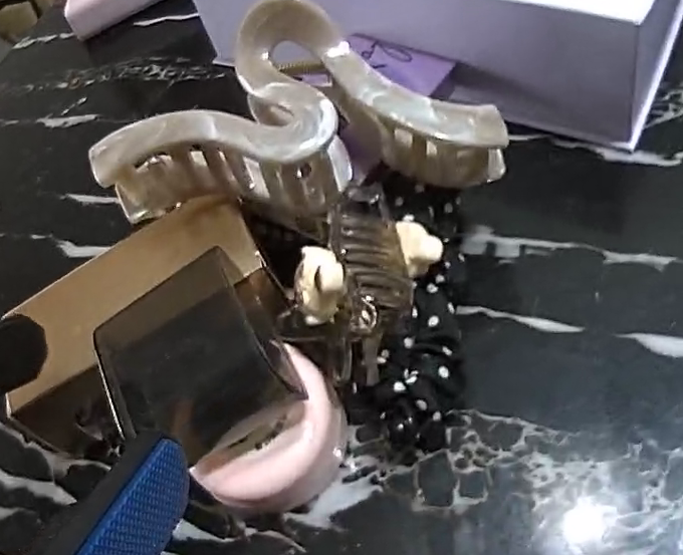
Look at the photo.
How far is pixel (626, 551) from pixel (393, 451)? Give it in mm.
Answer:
74 mm
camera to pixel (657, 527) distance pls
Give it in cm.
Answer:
14.3 cm
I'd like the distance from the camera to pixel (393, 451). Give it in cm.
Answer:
17.9 cm
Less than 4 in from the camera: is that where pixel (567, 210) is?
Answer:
no
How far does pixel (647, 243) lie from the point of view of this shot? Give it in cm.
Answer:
19.1 cm
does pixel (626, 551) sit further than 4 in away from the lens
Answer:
yes
